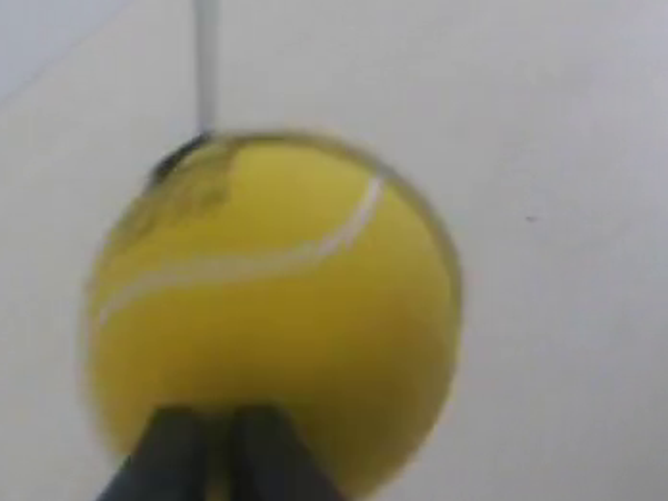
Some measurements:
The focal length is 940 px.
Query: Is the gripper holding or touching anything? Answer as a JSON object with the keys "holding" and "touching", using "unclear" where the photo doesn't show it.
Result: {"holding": "unclear", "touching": "unclear"}
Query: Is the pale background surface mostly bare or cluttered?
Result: It is mostly bare.
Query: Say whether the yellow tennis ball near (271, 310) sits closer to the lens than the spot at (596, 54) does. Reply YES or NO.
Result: YES.
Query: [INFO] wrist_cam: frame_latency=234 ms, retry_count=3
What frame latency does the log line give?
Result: 234 ms
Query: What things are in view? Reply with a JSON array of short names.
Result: ["yellow ball with a curved white line", "thin grey strip above the ball", "dark gripper fingers", "pale background surface"]
